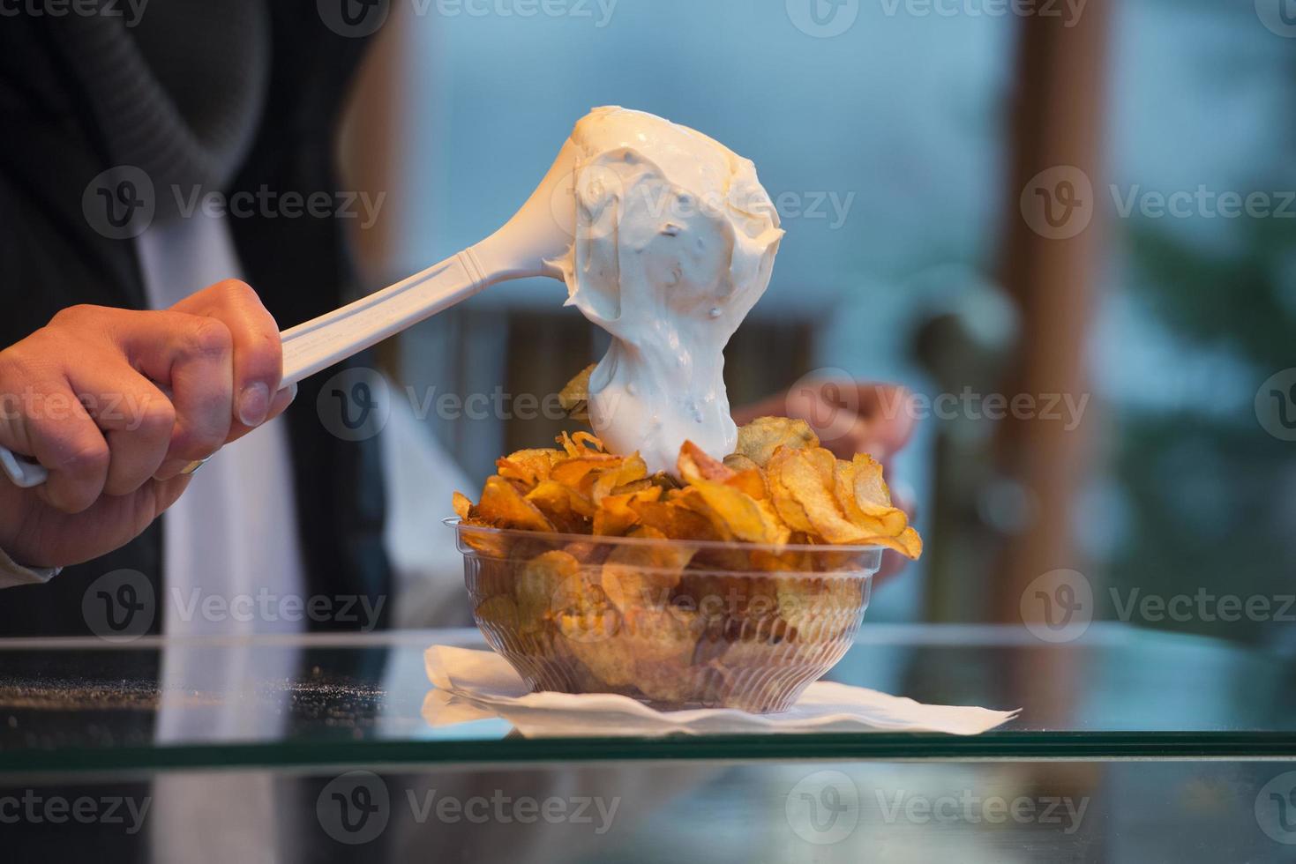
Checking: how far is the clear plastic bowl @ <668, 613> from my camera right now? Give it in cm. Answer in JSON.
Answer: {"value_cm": 54.5}
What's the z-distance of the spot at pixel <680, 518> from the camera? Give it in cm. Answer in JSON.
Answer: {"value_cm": 56.0}
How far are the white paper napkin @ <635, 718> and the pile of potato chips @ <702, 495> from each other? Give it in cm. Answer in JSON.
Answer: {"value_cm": 7.1}
